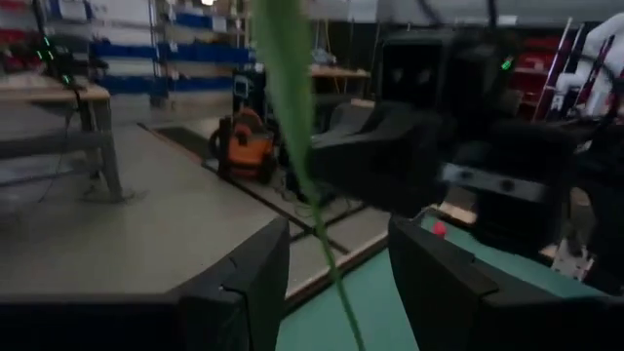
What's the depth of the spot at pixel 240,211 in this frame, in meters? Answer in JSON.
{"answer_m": 2.60}
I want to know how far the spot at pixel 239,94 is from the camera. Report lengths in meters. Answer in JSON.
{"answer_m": 4.23}
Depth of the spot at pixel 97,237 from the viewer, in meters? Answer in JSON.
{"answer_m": 2.09}
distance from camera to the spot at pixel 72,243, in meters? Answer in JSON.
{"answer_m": 2.01}
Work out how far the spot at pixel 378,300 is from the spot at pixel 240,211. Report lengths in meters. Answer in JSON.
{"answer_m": 2.17}
